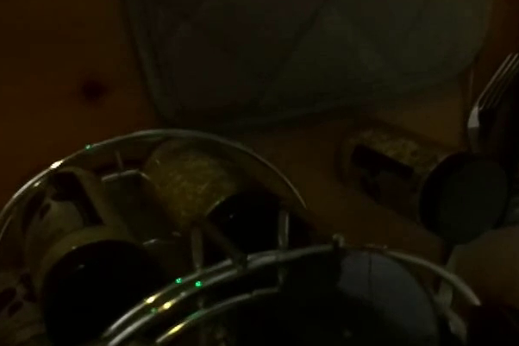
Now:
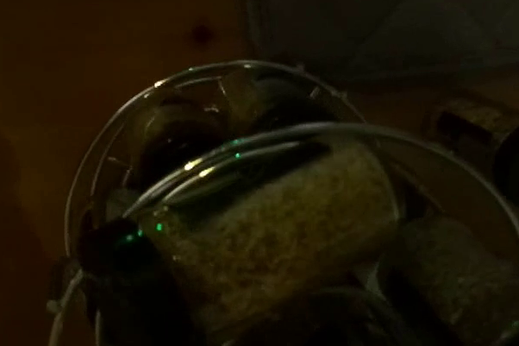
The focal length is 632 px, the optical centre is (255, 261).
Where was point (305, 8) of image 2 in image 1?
[205, 52]
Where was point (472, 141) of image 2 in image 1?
[392, 177]
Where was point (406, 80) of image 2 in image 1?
[315, 116]
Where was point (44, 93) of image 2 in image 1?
out of view
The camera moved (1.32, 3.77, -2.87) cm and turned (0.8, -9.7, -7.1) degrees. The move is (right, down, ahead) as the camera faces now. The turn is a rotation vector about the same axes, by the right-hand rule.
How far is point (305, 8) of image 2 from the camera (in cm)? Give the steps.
Match in image 1: (205, 52)
Lens distortion: small
With the camera's turn undone = (205, 52) rotated by (-0.8, 9.7, 7.1) degrees = (338, 63)
Parallax in y = 63 - 8 = 55 px
Pixels from centre = 63 - 261 = -198 px
Depth = (focal length · move down - pixels from centre · move ahead) / parallax = (632 · 3.77 - (-198) · (-2.87)) / 55 = (2382.64 - 568.26) / 55 = 1814.38 / 55 = 33.0 cm
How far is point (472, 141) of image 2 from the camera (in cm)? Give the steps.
Match in image 1: (392, 177)
Lens distortion: small
With the camera's turn undone = (392, 177) rotated by (-0.8, 9.7, 7.1) degrees = (518, 207)
Parallax in y = 207 - 141 = 66 px
Pixels from centre = 207 - 261 = -54 px
Depth = (focal length · move down - pixels from centre · move ahead) / parallax = (632 · 3.77 - (-54) · (-2.87)) / 66 = (2382.64 - 154.98) / 66 = 2227.66 / 66 = 33.8 cm
